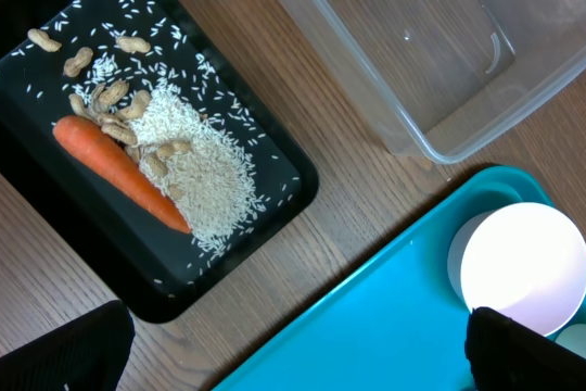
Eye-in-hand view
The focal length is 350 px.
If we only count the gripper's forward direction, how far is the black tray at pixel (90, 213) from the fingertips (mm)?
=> 197 mm
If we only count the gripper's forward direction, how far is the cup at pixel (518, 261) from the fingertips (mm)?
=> 202 mm
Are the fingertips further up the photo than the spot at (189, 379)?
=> yes
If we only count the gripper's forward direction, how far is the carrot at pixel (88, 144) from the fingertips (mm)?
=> 198 mm
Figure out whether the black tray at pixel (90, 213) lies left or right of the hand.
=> left
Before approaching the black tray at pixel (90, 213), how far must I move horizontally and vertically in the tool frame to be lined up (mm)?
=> left 183 mm, down 76 mm
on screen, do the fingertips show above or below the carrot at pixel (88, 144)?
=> below
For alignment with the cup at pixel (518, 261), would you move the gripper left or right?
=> right
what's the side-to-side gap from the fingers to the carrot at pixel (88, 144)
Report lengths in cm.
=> left 16.9 cm
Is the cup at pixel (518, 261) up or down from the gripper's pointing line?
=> down
